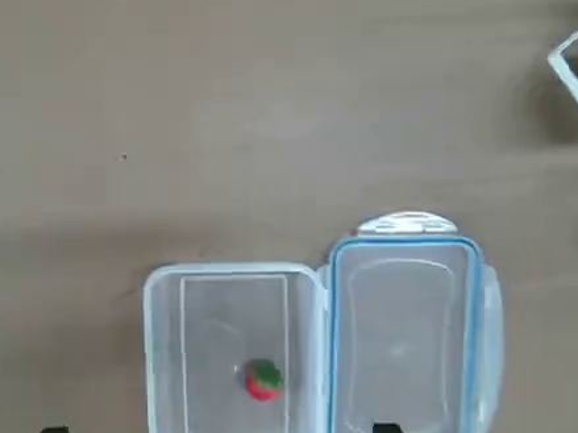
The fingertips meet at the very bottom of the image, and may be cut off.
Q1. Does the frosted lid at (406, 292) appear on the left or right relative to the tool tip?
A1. Right

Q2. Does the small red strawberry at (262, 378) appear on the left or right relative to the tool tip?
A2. Right

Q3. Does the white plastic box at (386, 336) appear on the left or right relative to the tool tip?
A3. Right

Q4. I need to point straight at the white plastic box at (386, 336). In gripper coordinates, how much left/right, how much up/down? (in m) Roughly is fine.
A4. Right: 0.12 meters, down: 0.05 meters

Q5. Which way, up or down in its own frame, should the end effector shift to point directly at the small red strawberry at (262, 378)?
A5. Down

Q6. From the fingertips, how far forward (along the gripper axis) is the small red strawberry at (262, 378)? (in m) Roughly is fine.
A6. 0.27 meters

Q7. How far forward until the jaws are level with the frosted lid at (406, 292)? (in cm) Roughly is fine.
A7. 28 centimeters

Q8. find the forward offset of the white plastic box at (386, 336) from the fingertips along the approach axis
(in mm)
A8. 282 millimeters

